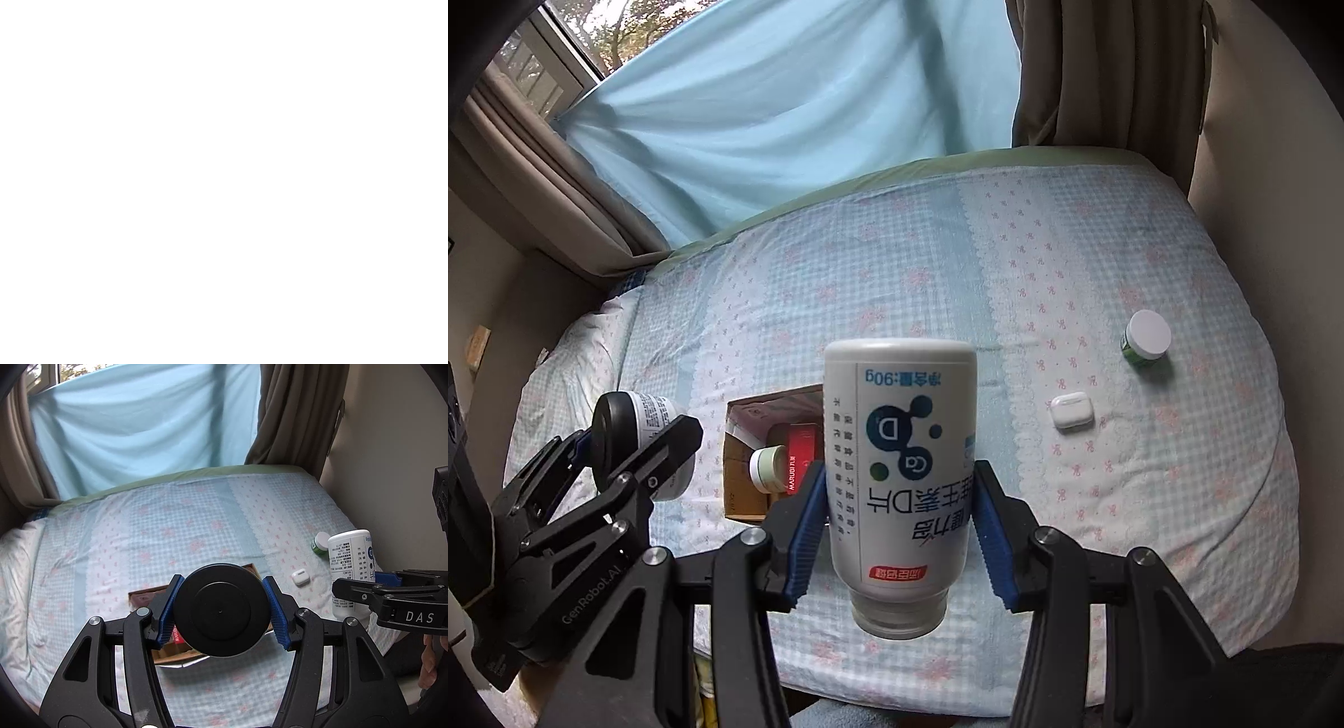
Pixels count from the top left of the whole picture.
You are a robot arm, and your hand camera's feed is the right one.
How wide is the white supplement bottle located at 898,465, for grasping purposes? It measures about 1.7 inches.
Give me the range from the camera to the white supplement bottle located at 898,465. I'd estimate 3.3 inches.
